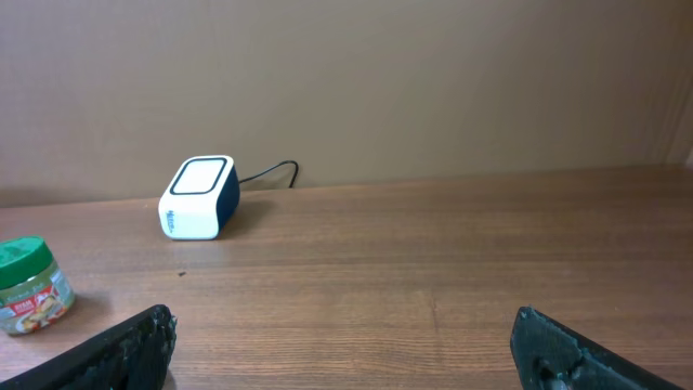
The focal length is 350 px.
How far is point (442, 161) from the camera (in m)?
0.62
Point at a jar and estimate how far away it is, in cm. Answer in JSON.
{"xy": [37, 296], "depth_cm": 35.7}
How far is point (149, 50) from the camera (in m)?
0.56
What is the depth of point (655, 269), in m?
0.37
